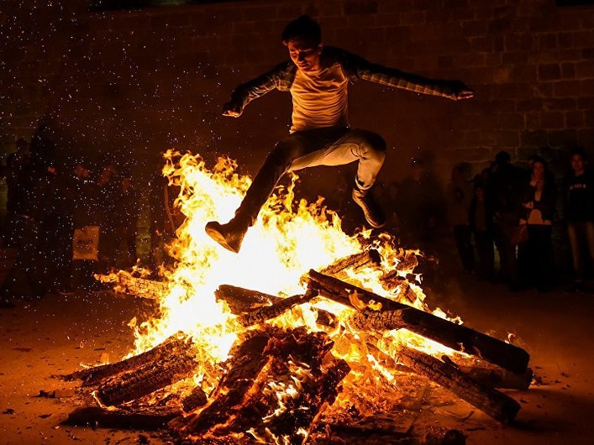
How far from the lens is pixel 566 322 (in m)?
7.46

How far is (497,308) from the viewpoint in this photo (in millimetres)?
8358

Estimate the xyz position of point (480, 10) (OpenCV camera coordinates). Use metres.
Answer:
(3.43, -3.98, 11.83)

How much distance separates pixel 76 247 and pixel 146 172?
384 centimetres

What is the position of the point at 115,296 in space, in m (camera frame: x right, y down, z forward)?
(-2.70, 1.11, 9.40)

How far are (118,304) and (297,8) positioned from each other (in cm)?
695

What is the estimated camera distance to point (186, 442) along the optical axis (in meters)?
3.97

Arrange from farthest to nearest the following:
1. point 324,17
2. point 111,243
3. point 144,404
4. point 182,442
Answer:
point 324,17, point 111,243, point 144,404, point 182,442

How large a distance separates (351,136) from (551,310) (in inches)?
176

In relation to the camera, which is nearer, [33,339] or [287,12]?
[33,339]

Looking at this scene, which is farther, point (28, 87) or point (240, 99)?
point (28, 87)

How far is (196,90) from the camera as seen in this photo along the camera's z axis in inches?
516

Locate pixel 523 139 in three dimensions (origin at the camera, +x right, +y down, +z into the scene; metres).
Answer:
(4.26, -1.56, 11.86)

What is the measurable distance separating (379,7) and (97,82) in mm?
6146

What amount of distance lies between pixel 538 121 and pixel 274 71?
8.05m

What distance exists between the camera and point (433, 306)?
8421 mm

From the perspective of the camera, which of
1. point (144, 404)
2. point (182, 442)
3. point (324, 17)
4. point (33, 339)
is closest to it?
point (182, 442)

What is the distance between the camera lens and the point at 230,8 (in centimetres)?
1287

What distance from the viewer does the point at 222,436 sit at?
400 cm

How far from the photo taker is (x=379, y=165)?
5.42m

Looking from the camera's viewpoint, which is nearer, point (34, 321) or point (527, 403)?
point (527, 403)

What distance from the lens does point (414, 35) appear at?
12123 millimetres

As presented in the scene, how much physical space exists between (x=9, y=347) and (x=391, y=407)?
4.24m
